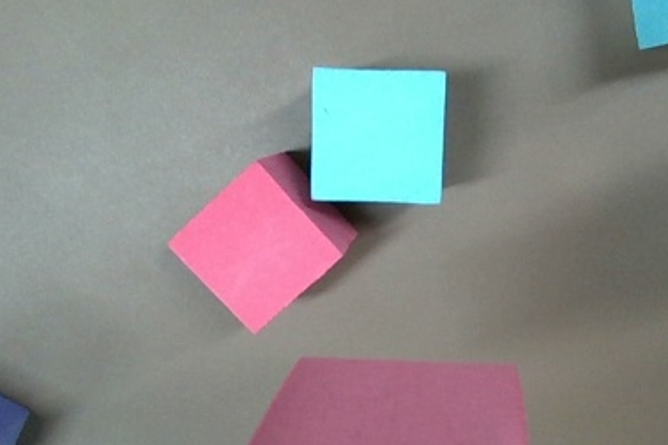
### In the real world, how wide is the pink block at (262,242)?
That'd be about 6.3 centimeters.

### Depth estimate for the pink block at (262,242), please.
It's roughly 31.9 centimeters from the lens.

